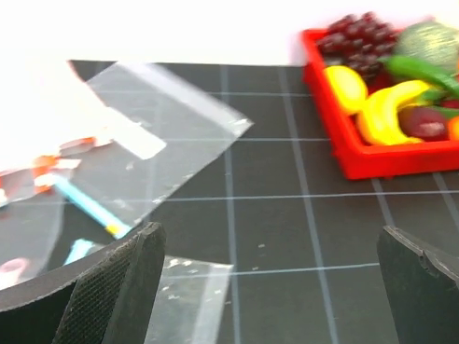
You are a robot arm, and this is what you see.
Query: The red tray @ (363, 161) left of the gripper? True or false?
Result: False.
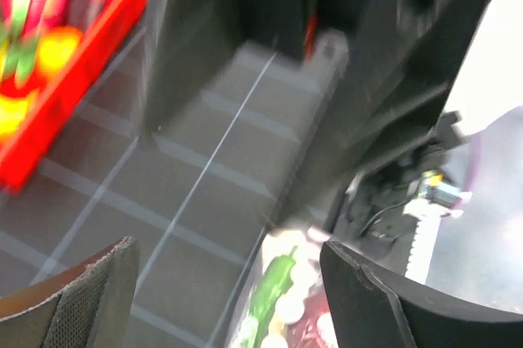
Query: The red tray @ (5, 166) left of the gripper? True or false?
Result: True.
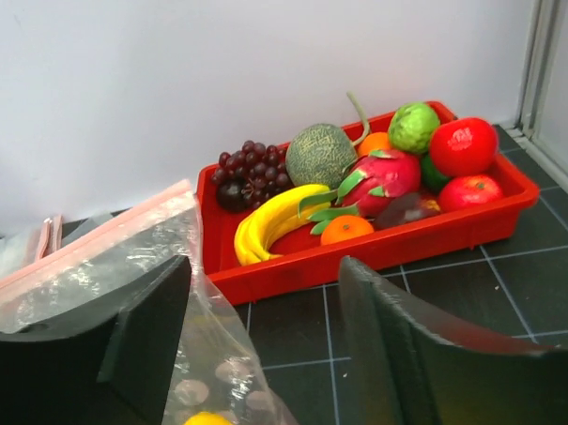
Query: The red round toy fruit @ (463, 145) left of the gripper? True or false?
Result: False.
